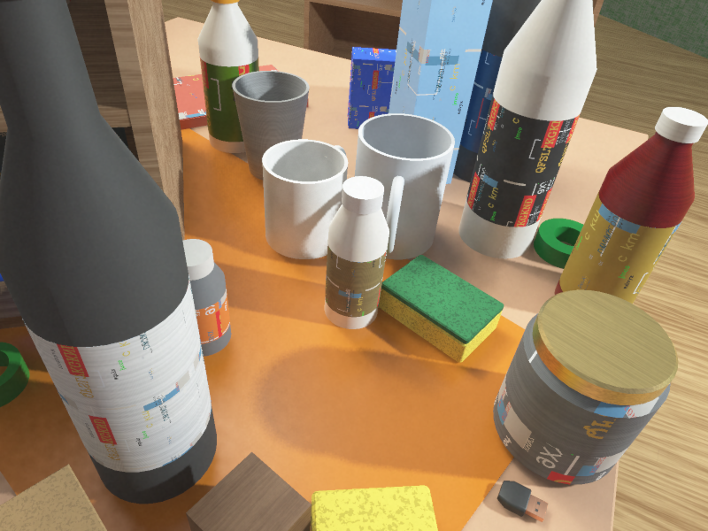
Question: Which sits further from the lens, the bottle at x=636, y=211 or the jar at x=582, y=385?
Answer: bottle

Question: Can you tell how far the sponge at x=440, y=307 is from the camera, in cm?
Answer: 43.7

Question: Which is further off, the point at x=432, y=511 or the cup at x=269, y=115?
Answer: cup at x=269, y=115

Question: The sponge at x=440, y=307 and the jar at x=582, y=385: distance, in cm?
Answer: 15.1

